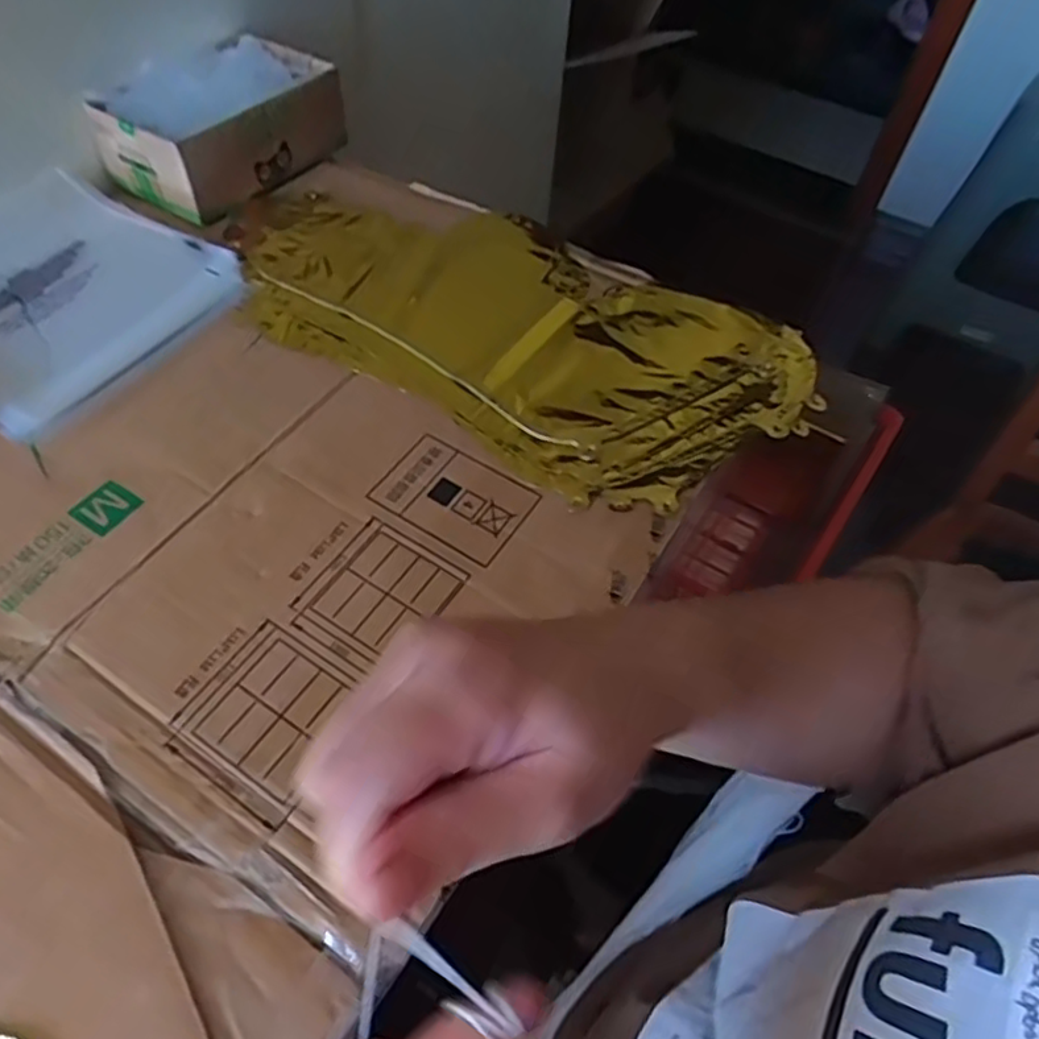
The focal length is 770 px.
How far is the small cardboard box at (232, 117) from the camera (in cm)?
66.3
